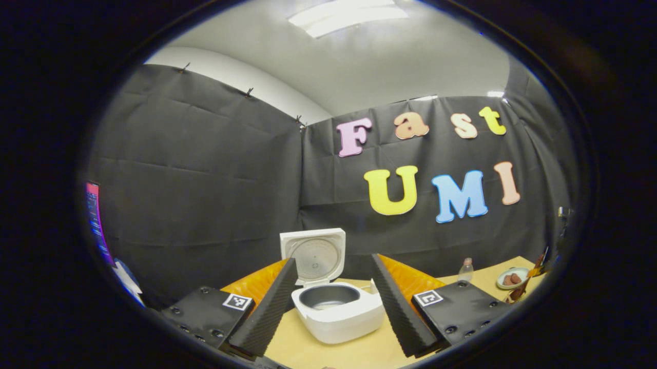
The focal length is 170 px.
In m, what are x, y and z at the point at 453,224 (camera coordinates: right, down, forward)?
(0.747, 0.250, 0.761)

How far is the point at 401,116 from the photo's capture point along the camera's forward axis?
3.570 feet

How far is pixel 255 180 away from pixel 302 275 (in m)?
0.76

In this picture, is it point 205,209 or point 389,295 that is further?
point 205,209

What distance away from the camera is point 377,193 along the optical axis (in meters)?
1.07

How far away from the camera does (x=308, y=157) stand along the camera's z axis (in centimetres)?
147.5

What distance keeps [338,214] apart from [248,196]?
2.102ft

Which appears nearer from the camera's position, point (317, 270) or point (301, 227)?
point (317, 270)

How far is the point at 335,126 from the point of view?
1410mm

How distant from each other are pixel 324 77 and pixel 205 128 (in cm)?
230.7

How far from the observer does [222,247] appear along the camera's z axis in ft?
2.35

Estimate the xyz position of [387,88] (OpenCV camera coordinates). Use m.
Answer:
(0.965, -1.870, 2.152)

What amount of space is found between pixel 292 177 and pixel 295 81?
7.199ft

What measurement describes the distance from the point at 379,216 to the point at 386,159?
1.485 feet

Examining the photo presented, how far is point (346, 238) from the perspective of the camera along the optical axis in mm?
1099

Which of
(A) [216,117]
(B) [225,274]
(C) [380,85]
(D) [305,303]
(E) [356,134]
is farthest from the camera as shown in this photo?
(C) [380,85]

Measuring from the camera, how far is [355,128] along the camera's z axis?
50.84 inches

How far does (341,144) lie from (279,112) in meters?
0.71

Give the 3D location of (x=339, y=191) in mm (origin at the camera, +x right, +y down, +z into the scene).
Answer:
(72, 37, 1225)

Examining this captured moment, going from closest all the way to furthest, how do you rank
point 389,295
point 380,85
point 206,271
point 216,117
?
point 389,295, point 206,271, point 216,117, point 380,85

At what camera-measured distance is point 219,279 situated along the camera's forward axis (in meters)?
0.62

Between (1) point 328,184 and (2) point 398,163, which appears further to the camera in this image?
(1) point 328,184

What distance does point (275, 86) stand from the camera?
6.785 ft
